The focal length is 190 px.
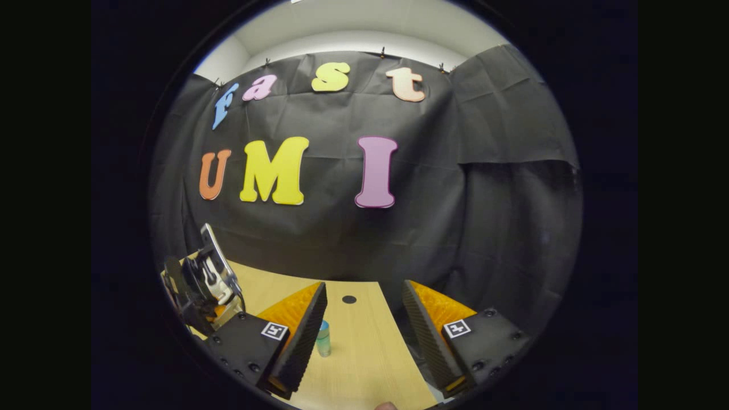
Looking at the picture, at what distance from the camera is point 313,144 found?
705mm

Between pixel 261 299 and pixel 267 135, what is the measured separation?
78.2 cm

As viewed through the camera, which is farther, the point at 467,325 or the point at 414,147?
the point at 414,147

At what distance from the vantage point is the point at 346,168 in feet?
2.38

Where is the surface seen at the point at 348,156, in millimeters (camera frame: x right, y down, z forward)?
(-52, -307, 723)

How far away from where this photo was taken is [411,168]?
759 millimetres

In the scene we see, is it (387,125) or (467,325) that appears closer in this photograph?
(467,325)

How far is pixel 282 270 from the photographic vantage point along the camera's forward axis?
2.590 ft

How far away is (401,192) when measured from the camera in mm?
770

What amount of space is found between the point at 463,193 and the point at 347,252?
25.10 inches

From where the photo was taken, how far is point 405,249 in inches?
32.17

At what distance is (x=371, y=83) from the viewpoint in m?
0.66

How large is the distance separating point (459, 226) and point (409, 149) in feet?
1.59

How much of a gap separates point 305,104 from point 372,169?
18.73 inches

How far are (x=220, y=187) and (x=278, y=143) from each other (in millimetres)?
359

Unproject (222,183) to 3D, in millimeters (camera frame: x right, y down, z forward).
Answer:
(-639, -205, 670)

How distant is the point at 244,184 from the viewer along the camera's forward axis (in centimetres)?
69.8

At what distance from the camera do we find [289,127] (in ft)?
2.24

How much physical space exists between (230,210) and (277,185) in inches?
10.52

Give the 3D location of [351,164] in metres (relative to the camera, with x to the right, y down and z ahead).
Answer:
(-0.040, -0.264, 0.726)

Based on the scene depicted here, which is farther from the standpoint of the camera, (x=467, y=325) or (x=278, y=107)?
(x=278, y=107)
